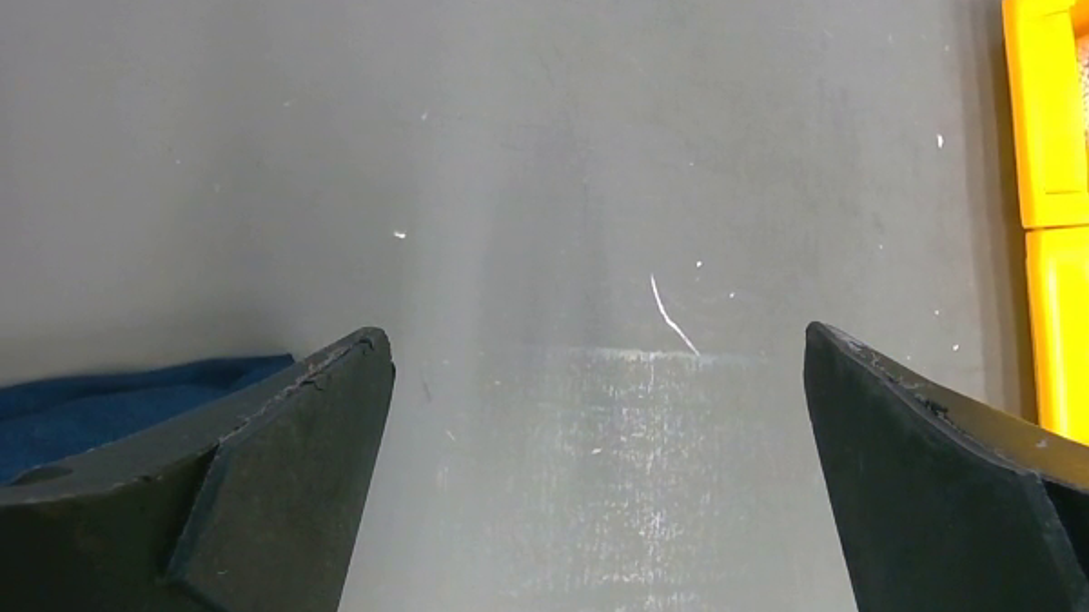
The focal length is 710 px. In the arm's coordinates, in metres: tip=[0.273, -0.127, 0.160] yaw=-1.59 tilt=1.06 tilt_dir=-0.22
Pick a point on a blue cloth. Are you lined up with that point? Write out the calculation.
Blue cloth: at (58, 418)
Spot straight below the gripper: (479, 351)
Error right in the picture ≈ -0.136 m
Error up in the picture ≈ -0.021 m
Picture right, in the arm's axes = (cos(yaw), sin(yaw)) = (cos(-1.59), sin(-1.59)) = (-0.019, -1.000)
Picture up, in the arm's axes = (-sin(yaw), cos(yaw)) = (1.000, -0.019)
Move = error right × picture right + error up × picture up = -0.136 × (-0.019, -1.000) + (-0.021) × (1.000, -0.019) = (-0.018, 0.136) m
Target = tip + move = (0.273, -0.127) + (-0.018, 0.136) = (0.255, 0.009) m
Length of the move = √((-0.018)² + 0.136²) = 0.137 m
Lined up (within 0.02 m)? 0.137 ≥ 0.02, so no
